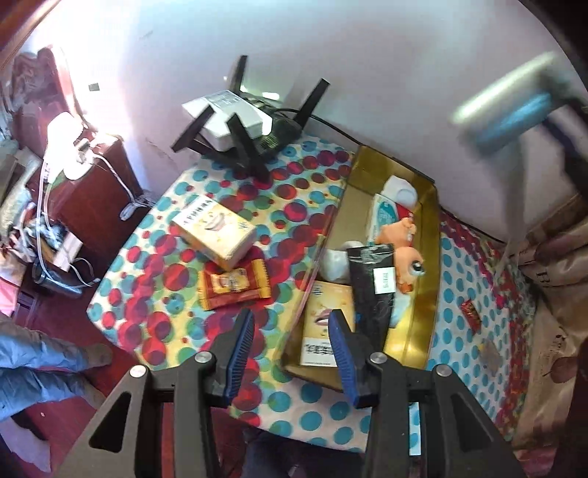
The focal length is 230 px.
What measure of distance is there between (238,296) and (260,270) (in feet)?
0.127

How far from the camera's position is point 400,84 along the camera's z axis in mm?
250

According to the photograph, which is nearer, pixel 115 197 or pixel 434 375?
pixel 434 375

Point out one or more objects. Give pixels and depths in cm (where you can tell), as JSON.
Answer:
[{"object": "red-and-yellow snack packet", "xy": [235, 283], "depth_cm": 23.3}, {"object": "black packet", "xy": [371, 287], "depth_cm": 20.8}, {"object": "gold box", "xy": [423, 294], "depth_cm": 25.7}, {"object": "dotted tablecloth", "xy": [294, 206], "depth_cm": 30.5}, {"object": "yellow carton", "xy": [323, 324]}, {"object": "small red packet", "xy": [470, 313], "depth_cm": 27.0}]

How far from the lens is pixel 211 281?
230 mm

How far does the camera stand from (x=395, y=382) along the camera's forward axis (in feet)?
0.197

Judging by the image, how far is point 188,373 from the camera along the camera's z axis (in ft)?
0.212

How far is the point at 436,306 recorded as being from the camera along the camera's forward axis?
218 mm

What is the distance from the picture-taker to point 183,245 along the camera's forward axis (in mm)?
252

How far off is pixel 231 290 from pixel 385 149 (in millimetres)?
363

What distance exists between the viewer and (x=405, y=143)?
0.335 m

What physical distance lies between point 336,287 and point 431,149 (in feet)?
1.052

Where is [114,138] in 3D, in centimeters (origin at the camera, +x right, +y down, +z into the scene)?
(-65.7, -43.2, 56.9)

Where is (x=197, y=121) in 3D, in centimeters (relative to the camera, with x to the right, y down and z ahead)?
(-12.2, -17.5, 24.2)

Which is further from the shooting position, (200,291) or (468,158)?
(468,158)

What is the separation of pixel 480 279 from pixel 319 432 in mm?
392

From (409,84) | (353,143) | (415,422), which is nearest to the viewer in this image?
(415,422)

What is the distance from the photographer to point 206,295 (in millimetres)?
227
